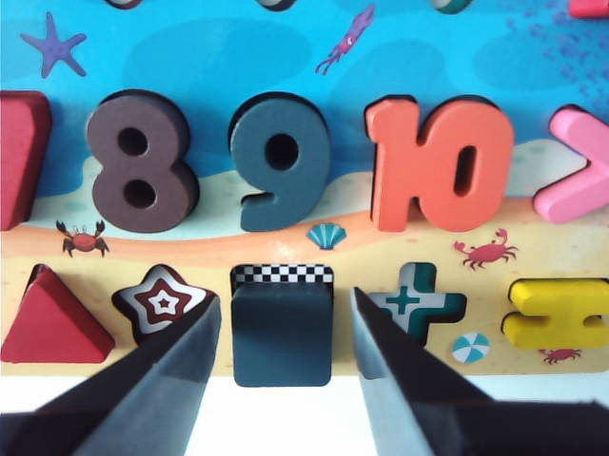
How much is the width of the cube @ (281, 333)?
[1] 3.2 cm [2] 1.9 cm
1

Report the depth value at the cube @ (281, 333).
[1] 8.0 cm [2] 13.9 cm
2

